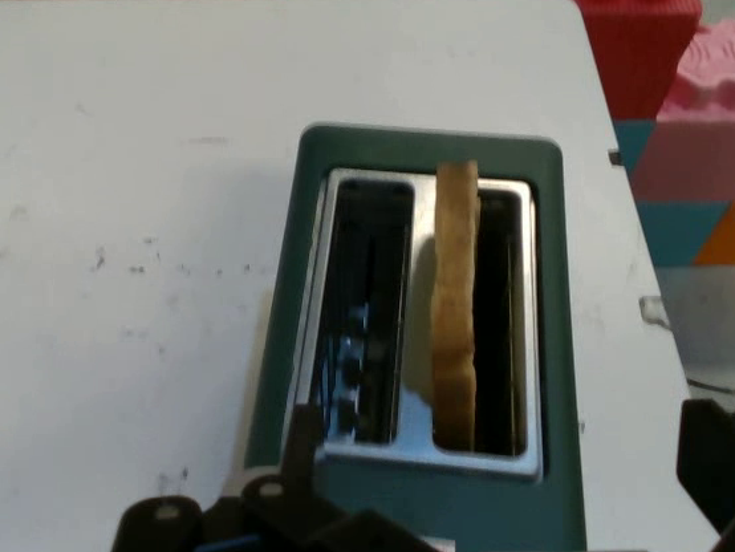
The real-world distance between the spot at pixel x=296, y=220 and the spot at pixel x=20, y=41 is approximately 41.7 cm.
Going straight from the spot at pixel x=642, y=307 to the spot at pixel x=617, y=114 covers 48.9 cm.
Out of the spot at pixel x=642, y=307 and the spot at pixel x=654, y=512, the one further from the camera is the spot at pixel x=642, y=307.
Relative to the camera, the spot at pixel x=617, y=114 sits at a depth of 95.0 cm.
The camera is separated from the spot at pixel x=468, y=357 by 28.8 cm.
The spot at pixel x=296, y=220 sits 36.5 cm from the camera.
The camera is separated from the spot at pixel x=133, y=175 by 57.8 cm.
The camera sees the spot at pixel x=20, y=41 at a depth of 65.5 cm.
